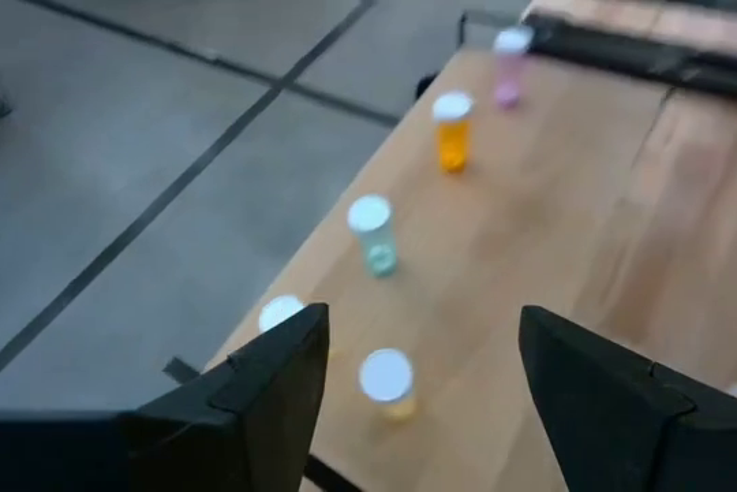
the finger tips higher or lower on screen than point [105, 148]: Lower
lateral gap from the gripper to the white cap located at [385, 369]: Left by 0.014 meters
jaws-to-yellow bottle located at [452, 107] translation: Right by 0.032 meters; up by 0.043 meters; forward by 0.237 meters
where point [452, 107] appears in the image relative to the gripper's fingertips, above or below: Above
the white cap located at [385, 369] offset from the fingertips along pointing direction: 0.091 meters
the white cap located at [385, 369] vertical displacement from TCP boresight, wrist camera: Down by 0.076 meters
